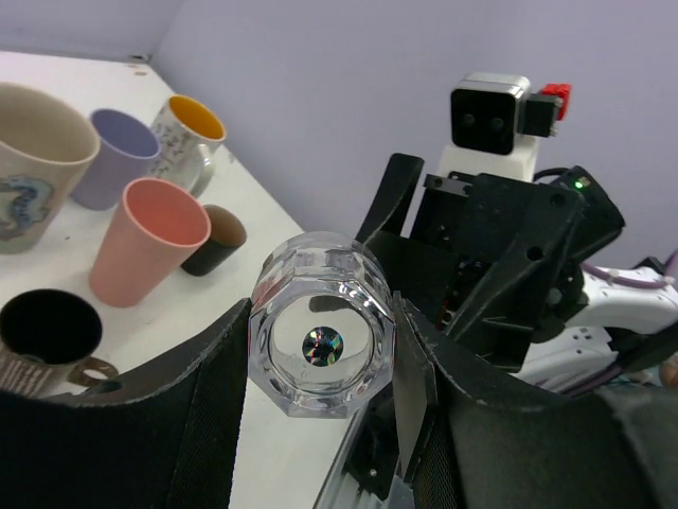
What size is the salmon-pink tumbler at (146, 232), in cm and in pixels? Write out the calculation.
Physical size ≈ 14.1 cm
Edge pixels: (91, 288), (186, 193)
Size in the image = √((186 - 91)² + (288 - 193)²) = 134 px
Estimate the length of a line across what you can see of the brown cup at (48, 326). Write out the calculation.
Physical size ≈ 7.3 cm
Edge pixels: (42, 289), (59, 383)
Size in the image = √((59 - 42)² + (383 - 289)²) = 96 px
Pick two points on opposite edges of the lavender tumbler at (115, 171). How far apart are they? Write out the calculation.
Physical size ≈ 11.6 cm
Edge pixels: (106, 209), (129, 115)
Size in the image = √((129 - 106)² + (209 - 115)²) = 97 px
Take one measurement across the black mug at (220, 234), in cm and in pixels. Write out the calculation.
Physical size ≈ 8.8 cm
Edge pixels: (205, 274), (230, 212)
Size in the image = √((230 - 205)² + (274 - 212)²) = 67 px
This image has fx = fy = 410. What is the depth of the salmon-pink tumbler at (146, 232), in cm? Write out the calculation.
Distance = focal length × physical size / size in the image = 410 × 14.1 / 134 = 43.1 cm
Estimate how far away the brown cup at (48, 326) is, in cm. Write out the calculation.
Distance = focal length × physical size / size in the image = 410 × 7.3 / 96 = 31.2 cm
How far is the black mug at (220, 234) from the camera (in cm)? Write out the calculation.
Distance = focal length × physical size / size in the image = 410 × 8.8 / 67 = 53.9 cm
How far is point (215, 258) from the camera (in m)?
0.529
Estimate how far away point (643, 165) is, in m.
0.639
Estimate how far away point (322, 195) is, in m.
0.829
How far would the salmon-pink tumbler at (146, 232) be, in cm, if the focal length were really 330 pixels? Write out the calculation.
Distance = focal length × physical size / size in the image = 330 × 14.1 / 134 = 34.7 cm
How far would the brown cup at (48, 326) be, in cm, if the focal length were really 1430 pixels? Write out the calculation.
Distance = focal length × physical size / size in the image = 1430 × 7.3 / 96 = 108.7 cm
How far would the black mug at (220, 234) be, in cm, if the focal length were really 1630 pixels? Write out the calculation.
Distance = focal length × physical size / size in the image = 1630 × 8.8 / 67 = 214.1 cm
